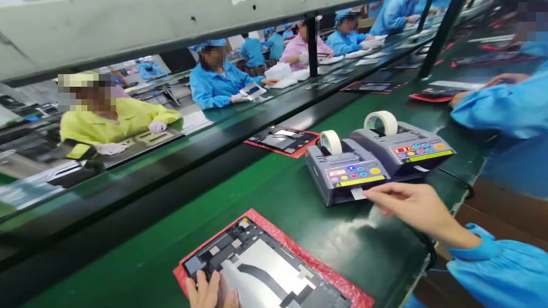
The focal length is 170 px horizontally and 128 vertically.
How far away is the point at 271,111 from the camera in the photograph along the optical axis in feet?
4.326

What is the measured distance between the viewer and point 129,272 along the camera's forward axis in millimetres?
340

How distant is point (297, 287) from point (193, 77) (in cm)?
145.1

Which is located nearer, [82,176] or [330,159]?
[330,159]

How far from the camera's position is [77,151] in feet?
2.673

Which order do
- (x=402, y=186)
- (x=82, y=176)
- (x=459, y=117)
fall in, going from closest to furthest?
(x=402, y=186)
(x=459, y=117)
(x=82, y=176)

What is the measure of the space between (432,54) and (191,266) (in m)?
1.379

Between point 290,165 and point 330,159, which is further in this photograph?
point 290,165

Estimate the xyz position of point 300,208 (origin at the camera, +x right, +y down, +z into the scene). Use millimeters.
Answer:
(65, 175, 396)

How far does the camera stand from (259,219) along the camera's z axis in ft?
1.139

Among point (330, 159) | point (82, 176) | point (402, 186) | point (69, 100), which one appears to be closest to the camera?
point (402, 186)

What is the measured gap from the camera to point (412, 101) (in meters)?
0.760

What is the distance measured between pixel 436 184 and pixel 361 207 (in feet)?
0.601

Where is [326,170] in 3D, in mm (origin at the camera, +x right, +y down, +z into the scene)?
(99, 41, 319)

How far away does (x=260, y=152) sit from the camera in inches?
25.37

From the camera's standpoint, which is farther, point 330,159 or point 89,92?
point 89,92

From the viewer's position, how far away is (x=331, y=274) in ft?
0.766

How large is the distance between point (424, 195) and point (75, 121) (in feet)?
4.613

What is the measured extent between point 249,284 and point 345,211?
0.263 metres

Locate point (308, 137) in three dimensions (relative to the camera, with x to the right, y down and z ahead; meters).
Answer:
(0.131, -0.079, 0.670)

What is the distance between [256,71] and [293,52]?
3190 mm

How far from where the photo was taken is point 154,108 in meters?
1.107

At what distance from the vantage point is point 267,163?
22.99 inches
